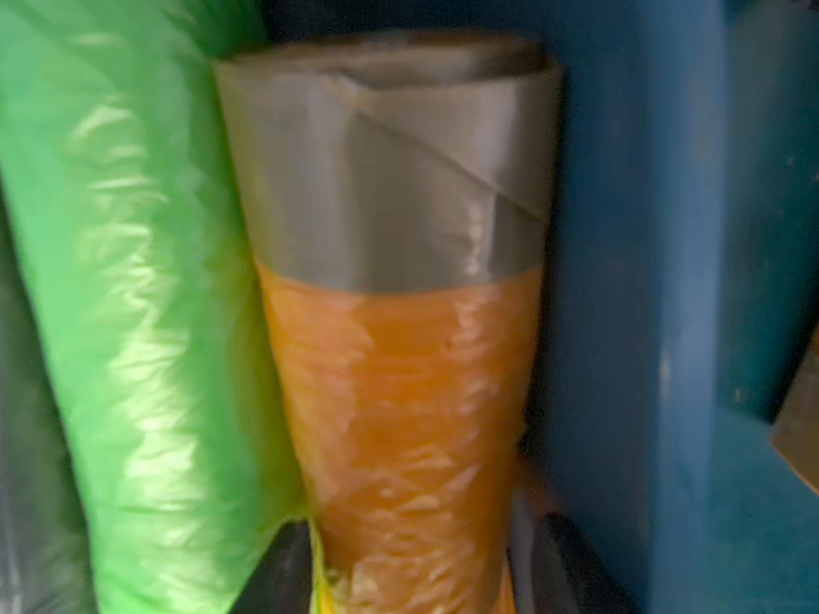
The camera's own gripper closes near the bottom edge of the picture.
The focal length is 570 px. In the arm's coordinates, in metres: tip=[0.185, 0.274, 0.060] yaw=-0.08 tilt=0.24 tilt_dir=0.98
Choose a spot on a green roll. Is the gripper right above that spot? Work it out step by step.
Green roll: pixel (118, 248)
Going straight down, the gripper lands at: (431, 570)
Gap right in the image ≈ -0.046 m
Gap up in the image ≈ 0.051 m
Image right, in the arm's axes = (cos(yaw), sin(yaw)) = (cos(-0.08), sin(-0.08)) = (0.997, -0.080)
Image up, in the arm's axes = (-sin(yaw), cos(yaw)) = (0.080, 0.997)
Move = gap right × image right + gap up × image up = -0.046 × (0.997, -0.080) + 0.051 × (0.080, 0.997) = (-0.042, 0.055) m
New position = tip + move = (0.185, 0.274) + (-0.042, 0.055) = (0.143, 0.329) m
Distance to move = √((-0.042)² + 0.055²) = 0.069 m
Lined up (within 0.02 m)? 0.069 ≥ 0.02, so no
